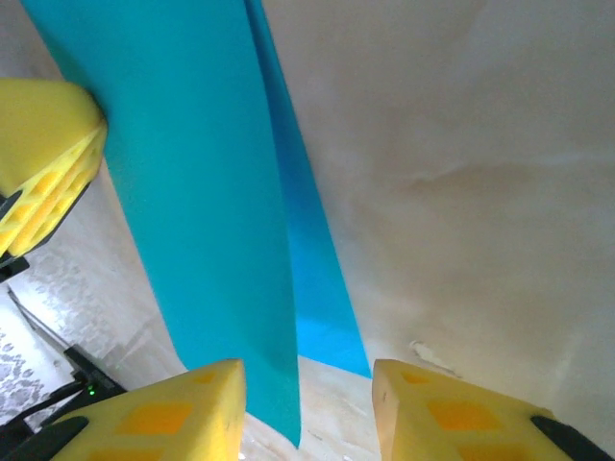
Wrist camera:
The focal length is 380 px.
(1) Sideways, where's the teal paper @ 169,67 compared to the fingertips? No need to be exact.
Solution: 4 centimetres left
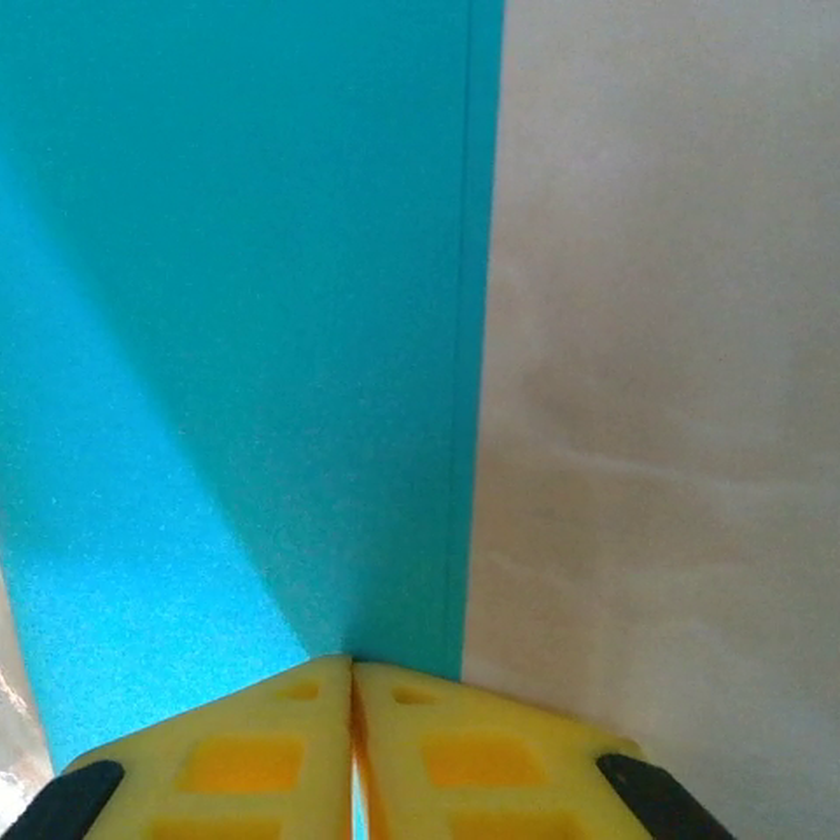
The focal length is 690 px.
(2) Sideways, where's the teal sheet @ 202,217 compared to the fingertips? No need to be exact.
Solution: 2 centimetres left
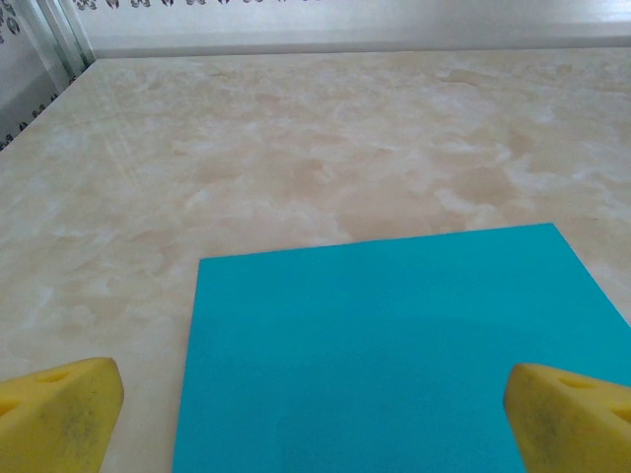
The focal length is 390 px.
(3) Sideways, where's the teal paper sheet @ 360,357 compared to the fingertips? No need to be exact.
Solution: 2 centimetres right
